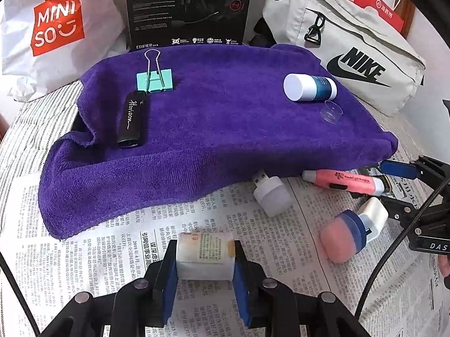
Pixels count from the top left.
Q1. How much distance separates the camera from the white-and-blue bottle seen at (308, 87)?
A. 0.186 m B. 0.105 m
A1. A

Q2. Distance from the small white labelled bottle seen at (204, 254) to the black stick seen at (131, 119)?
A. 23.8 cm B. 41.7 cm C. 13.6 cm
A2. C

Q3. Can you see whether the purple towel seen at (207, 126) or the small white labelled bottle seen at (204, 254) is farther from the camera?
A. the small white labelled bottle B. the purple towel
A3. B

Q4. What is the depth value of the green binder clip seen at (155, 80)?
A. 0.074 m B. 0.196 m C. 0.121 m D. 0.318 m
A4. B

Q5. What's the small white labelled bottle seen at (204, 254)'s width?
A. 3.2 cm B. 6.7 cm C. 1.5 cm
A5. A

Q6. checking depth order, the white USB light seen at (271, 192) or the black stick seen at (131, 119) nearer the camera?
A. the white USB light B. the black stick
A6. A

